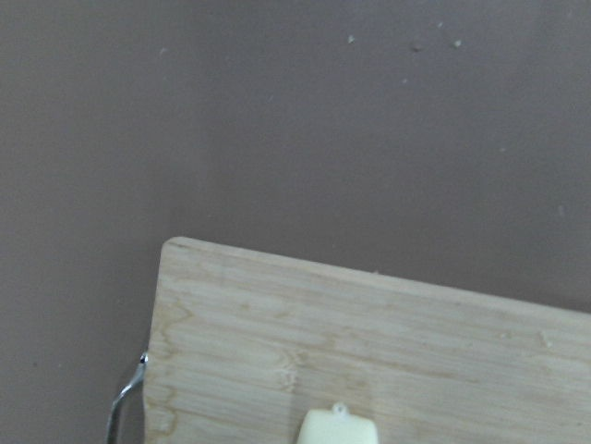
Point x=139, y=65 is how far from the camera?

8.8 inches

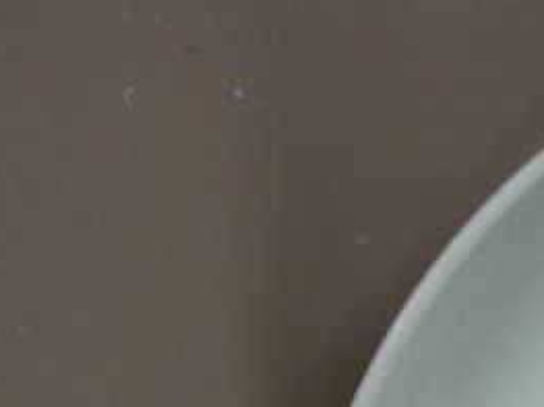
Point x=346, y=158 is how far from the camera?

6.5 inches

